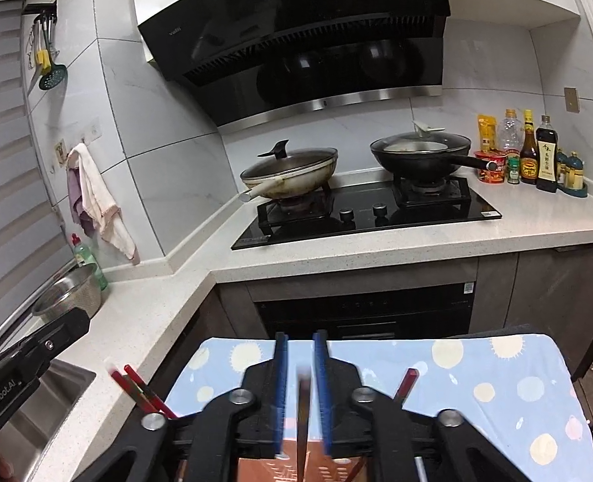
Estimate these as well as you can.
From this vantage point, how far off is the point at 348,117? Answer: It's roughly 1.021 metres from the lens.
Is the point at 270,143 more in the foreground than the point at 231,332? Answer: no
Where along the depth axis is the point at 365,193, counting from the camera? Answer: Roughly 0.957 metres.
